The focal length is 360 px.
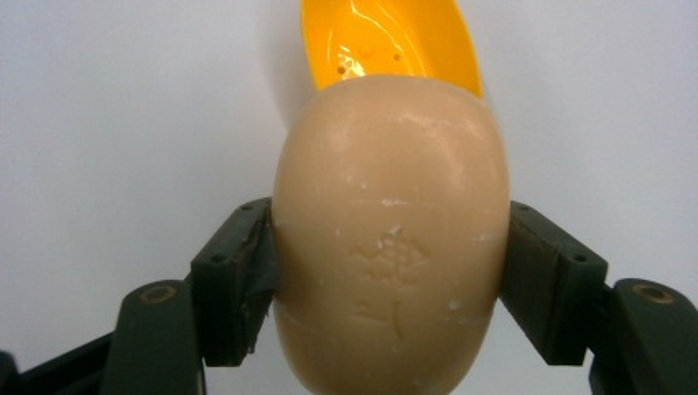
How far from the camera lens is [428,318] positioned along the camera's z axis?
80mm

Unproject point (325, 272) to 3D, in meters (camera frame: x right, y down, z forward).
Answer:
(-0.005, 0.017, 0.080)

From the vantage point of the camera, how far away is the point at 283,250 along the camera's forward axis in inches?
3.37

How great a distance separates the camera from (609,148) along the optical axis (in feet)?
0.759

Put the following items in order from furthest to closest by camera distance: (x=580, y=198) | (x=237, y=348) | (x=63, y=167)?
(x=580, y=198), (x=63, y=167), (x=237, y=348)

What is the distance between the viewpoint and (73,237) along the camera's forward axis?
0.186 meters

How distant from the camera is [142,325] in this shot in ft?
0.191

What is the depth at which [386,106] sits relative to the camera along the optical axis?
7.9 cm

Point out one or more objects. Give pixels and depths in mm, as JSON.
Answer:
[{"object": "bowl", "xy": [387, 41], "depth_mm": 182}]

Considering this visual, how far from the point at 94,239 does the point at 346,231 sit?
173mm

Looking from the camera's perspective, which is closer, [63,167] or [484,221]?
[484,221]

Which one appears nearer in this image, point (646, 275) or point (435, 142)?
point (435, 142)

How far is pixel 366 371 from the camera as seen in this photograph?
82mm

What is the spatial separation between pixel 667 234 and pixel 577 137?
90 mm

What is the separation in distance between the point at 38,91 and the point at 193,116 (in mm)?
79

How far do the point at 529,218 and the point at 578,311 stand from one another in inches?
0.96

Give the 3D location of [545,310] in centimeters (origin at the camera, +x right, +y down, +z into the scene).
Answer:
(4.1, 2.3, 7.4)

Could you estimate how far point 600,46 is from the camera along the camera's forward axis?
235 mm
